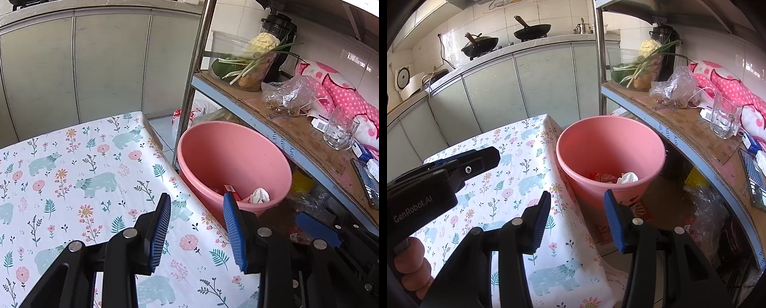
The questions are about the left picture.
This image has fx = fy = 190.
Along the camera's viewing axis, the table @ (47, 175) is 238 millimeters out.
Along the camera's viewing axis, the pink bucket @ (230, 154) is 454 millimeters out.
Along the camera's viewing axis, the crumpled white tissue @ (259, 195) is 323 millimeters out.
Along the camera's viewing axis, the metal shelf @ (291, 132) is 388 millimeters out.
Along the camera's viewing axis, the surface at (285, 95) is 406 millimeters out.
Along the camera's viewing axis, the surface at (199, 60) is 579 millimeters out.
